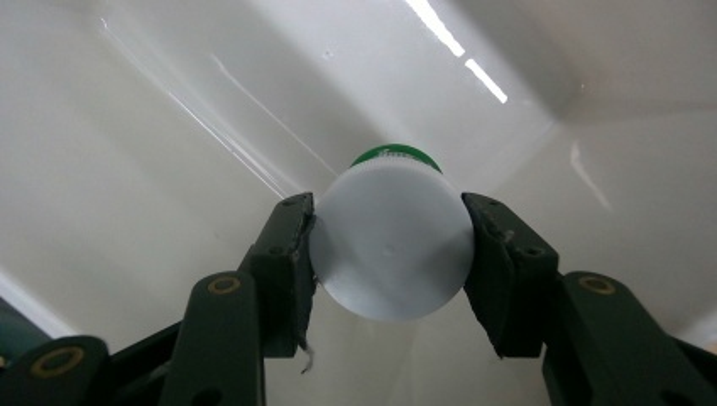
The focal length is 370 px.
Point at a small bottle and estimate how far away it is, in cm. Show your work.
Location: (391, 234)
Edges: (332, 295), (450, 186)
Apparent size = sqrt((450 - 332)**2 + (295 - 186)**2) = 161 px
Physical size ~ 3.9 cm
Depth = focal length * physical size / apparent size = 370 * 3.9 / 161 = 9.0 cm
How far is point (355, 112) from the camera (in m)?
0.190
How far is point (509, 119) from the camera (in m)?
0.181
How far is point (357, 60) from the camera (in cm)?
18.2
